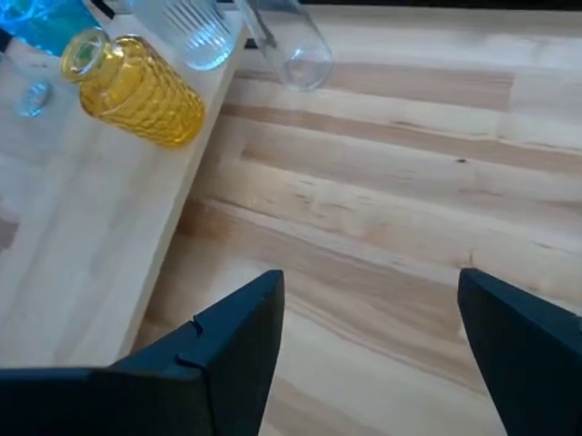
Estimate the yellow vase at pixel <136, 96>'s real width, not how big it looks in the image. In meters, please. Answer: 0.069m
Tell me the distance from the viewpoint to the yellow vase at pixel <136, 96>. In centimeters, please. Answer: 29.5cm
